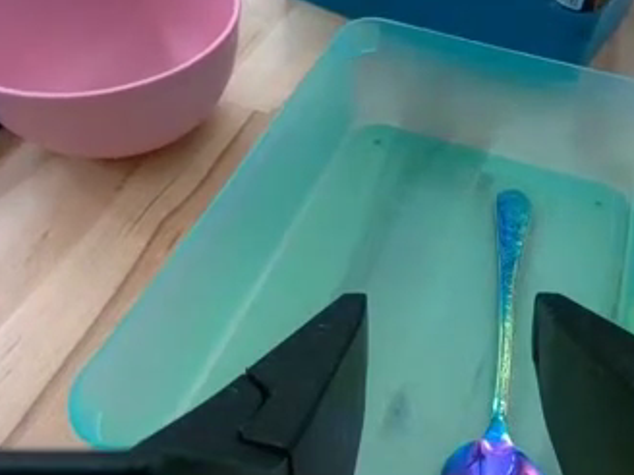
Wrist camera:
### How far from the surface at x=8, y=53 is the iridescent spoon at x=499, y=474 (cm)?
33.5 centimeters.

### Tell me how far into the scene the iridescent spoon at x=499, y=474 sits, measured from the camera. Use cm.
22.4 centimeters.

### Need depth of the surface at x=47, y=367 from the camera. Use cm.
28.8 centimeters.

